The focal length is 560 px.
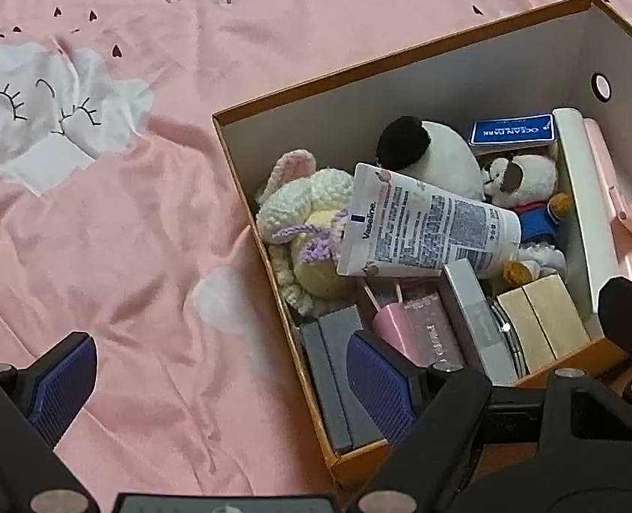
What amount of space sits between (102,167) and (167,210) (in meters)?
0.066

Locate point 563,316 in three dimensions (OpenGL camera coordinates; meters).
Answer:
(0.142, -0.036, -0.295)

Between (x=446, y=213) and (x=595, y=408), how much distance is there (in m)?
0.219

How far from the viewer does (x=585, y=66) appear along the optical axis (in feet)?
1.298

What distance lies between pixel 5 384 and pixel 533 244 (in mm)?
311

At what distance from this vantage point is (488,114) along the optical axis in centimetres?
41.3

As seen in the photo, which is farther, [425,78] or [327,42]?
[327,42]

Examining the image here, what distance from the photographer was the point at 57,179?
0.429m

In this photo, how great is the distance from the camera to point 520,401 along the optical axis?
0.309 feet

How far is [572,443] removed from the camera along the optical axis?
2.94 inches

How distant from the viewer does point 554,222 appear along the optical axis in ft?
1.100

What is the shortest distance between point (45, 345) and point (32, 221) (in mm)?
112

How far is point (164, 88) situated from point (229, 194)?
13.8cm

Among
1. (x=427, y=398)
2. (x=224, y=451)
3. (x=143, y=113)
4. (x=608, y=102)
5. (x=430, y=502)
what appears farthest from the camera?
(x=143, y=113)

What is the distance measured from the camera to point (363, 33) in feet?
1.582

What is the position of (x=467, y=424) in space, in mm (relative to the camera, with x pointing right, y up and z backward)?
(25, -27, -85)

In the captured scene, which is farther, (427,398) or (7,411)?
(427,398)

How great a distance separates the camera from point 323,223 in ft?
1.023

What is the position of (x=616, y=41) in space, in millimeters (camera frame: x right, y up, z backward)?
(230, 151, -350)

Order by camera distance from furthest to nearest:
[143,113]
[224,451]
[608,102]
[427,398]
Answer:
[143,113] → [608,102] → [224,451] → [427,398]

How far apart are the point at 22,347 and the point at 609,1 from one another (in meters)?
0.658

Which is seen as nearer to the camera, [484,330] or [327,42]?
[484,330]

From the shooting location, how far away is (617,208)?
33.2 cm
